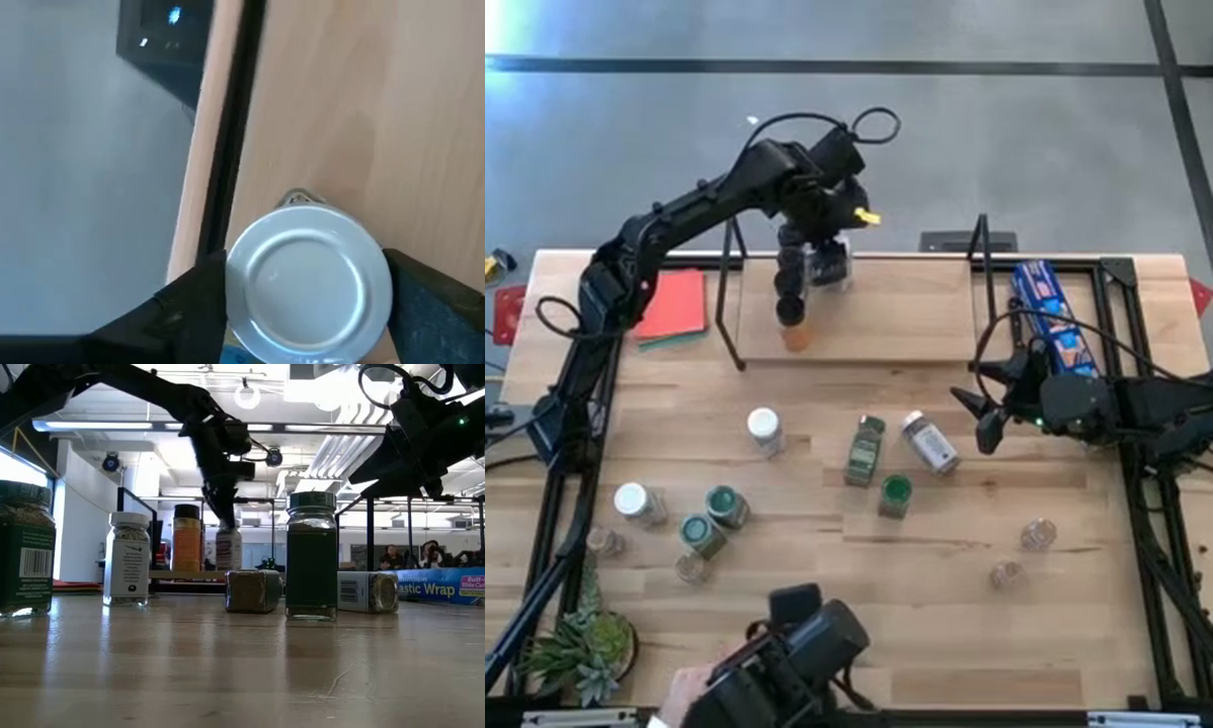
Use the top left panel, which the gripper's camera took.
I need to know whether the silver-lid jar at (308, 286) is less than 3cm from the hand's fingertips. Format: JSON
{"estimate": true}
